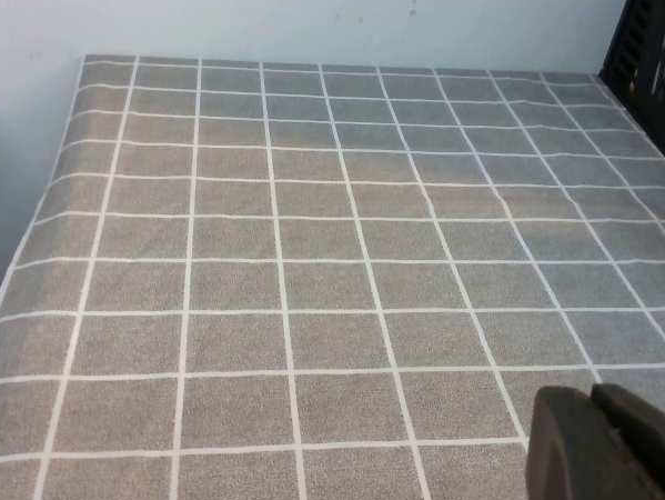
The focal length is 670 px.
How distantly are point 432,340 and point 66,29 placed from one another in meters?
0.395

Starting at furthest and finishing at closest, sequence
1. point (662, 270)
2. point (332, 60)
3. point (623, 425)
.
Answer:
point (332, 60), point (662, 270), point (623, 425)

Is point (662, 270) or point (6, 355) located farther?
point (662, 270)

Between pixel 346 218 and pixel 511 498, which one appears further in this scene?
pixel 346 218

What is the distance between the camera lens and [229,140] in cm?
47.4

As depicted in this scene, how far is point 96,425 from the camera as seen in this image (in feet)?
0.921

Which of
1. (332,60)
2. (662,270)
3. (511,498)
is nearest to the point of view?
(511,498)

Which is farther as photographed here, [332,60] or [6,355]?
[332,60]

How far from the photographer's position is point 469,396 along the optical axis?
0.315 metres

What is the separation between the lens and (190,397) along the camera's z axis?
29.7 centimetres

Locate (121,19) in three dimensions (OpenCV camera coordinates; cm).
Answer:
(-16.8, -18.3, 53.9)

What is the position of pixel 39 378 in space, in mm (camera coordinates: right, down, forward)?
(-130, 57, 296)

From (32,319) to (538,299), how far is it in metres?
0.264

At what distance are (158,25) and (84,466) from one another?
1.277 ft

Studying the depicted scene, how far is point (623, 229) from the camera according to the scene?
43.5 centimetres

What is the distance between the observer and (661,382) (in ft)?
1.093

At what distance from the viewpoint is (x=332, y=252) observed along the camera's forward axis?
388 mm

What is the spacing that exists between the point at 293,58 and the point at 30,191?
27.5cm

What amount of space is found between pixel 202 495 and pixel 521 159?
1.113 feet

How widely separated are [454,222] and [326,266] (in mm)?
95

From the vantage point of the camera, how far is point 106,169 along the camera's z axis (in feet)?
1.407

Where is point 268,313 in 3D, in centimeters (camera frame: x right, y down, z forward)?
(-3.3, 3.3, 34.3)

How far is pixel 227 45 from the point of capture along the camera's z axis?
1.852 ft
